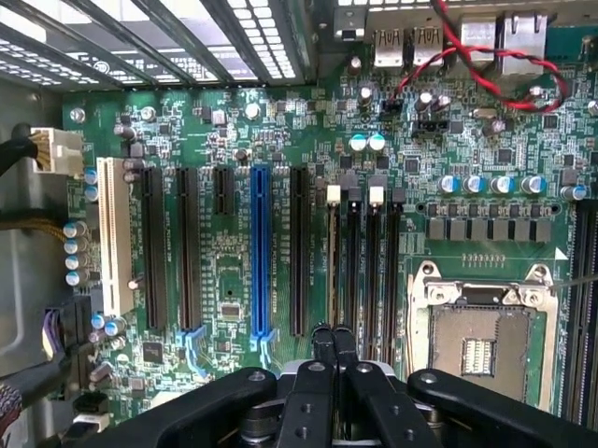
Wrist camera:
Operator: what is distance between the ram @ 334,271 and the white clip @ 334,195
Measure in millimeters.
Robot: 42
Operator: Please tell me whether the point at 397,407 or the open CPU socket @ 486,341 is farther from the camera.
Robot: open CPU socket @ 486,341
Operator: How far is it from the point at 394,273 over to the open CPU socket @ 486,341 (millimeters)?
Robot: 61
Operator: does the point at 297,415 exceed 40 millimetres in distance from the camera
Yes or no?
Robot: yes
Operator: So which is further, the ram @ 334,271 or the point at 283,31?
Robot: ram @ 334,271
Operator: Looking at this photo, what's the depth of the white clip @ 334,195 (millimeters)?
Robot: 177
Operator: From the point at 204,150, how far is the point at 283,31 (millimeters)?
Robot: 91
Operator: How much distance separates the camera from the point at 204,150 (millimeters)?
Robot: 200
